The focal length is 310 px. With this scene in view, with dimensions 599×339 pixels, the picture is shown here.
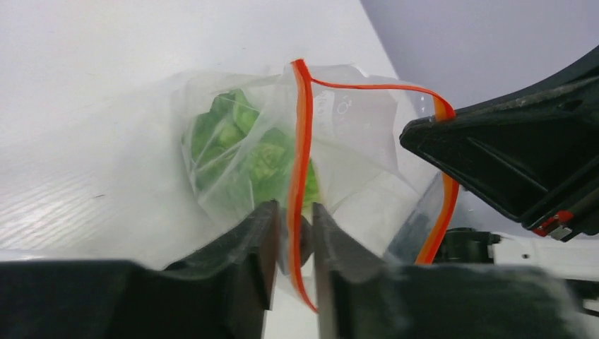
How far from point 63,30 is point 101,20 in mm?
37

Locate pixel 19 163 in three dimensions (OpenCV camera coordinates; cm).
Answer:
(-23.8, -0.8, 25.3)

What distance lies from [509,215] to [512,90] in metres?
0.56

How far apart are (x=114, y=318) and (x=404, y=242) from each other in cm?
56.1

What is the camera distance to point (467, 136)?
0.17 metres

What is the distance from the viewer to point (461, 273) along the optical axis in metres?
0.03

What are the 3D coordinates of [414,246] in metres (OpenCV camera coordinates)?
(0.197, 0.130, 0.544)

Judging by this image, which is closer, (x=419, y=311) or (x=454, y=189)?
(x=419, y=311)

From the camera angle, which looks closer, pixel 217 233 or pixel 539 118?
pixel 539 118

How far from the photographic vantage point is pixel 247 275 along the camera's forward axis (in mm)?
88

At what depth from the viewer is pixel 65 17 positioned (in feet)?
0.97

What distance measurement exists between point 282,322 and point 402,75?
0.58m

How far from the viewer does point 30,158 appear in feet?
0.85

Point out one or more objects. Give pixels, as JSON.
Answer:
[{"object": "red zipper", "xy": [302, 128]}]

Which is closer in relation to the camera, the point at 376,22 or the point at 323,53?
the point at 323,53

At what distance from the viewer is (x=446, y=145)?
0.17 metres

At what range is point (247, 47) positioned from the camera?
0.43 metres

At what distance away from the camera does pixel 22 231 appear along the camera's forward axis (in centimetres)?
24.6
